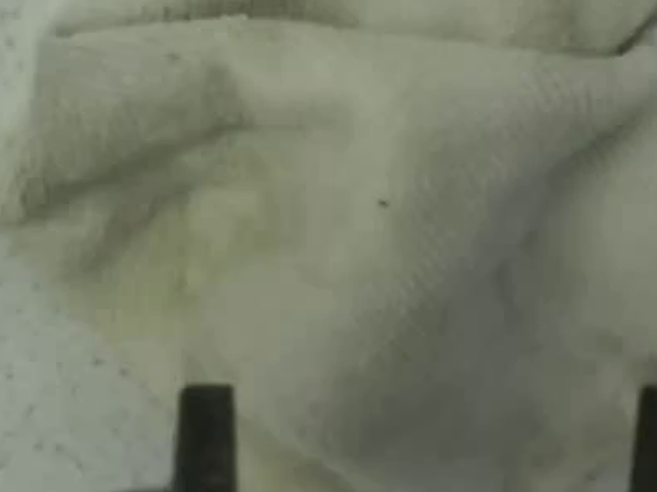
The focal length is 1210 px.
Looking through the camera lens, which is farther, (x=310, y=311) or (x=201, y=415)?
(x=310, y=311)

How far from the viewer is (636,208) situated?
24.8cm

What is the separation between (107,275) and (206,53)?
51 mm

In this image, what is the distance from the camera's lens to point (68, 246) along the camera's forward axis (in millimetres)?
235

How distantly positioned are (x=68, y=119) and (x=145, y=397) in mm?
78

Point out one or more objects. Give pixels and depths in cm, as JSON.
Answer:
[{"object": "cloth", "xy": [447, 185], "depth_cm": 22.4}]

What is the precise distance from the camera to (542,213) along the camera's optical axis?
0.24m

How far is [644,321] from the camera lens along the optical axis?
10.17 inches

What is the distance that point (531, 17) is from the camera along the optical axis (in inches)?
9.03

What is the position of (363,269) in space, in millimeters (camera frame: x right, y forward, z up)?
(6, 228, -4)

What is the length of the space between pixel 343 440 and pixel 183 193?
5.9 cm

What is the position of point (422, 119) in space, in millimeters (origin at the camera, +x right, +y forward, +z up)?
(16, 219, 22)

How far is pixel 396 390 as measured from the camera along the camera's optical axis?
24.4 centimetres

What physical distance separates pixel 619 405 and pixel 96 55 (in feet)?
0.45

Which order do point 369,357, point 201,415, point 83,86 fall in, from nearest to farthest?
1. point 201,415
2. point 83,86
3. point 369,357

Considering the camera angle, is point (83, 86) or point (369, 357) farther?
point (369, 357)

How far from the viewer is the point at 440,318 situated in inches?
9.41

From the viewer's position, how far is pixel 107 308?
0.25 meters
